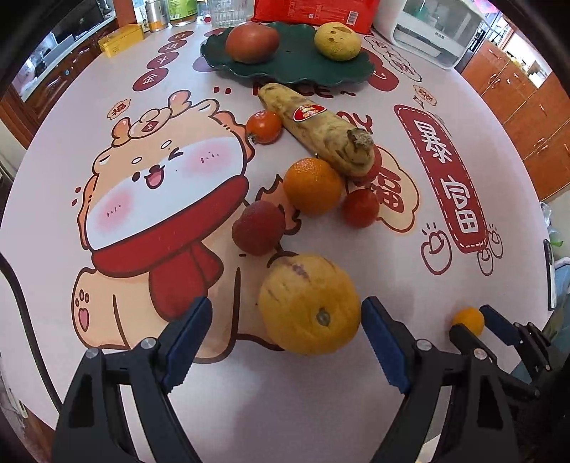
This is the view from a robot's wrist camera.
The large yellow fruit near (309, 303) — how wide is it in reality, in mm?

roughly 50 mm

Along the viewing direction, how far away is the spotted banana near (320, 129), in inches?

roughly 5.1 in

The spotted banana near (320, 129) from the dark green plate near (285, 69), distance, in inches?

roughly 6.4 in

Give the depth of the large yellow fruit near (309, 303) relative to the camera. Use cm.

roughly 9.0 cm

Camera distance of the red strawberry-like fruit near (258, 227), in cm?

roughly 12.5 cm

